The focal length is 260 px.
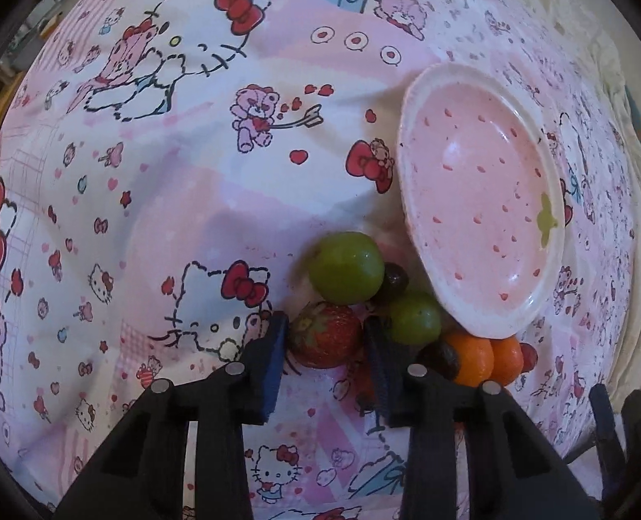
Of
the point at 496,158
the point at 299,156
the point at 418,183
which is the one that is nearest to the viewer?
the point at 299,156

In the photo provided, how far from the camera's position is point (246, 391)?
2.73 inches

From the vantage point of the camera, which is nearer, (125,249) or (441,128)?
(125,249)

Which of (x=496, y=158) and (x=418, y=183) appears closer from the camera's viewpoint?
(x=418, y=183)

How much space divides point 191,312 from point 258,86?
120 millimetres

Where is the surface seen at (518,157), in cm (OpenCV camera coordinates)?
(17.7, -9.2, 16.3)

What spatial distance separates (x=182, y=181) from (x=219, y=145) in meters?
0.022

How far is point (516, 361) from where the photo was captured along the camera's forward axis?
0.131 meters

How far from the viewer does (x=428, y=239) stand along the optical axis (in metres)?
0.138

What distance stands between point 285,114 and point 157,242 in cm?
8.7

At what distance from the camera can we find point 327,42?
11.4 cm

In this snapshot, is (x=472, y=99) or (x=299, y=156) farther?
(x=472, y=99)

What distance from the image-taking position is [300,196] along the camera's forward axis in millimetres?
108

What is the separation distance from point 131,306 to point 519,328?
0.240 metres

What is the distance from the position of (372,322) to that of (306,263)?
0.040 metres

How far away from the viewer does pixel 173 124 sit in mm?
89

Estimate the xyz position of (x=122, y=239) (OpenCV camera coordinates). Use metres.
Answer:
(-0.088, -0.009, 0.088)

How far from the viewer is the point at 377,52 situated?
117 millimetres

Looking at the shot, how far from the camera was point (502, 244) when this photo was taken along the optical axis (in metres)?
0.165

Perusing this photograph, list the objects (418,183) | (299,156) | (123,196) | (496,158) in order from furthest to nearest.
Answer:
1. (496,158)
2. (418,183)
3. (299,156)
4. (123,196)

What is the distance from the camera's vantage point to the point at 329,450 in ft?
0.356

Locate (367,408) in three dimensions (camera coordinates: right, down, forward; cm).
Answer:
(2.6, 8.5, 12.6)

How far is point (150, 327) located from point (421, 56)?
22.7cm
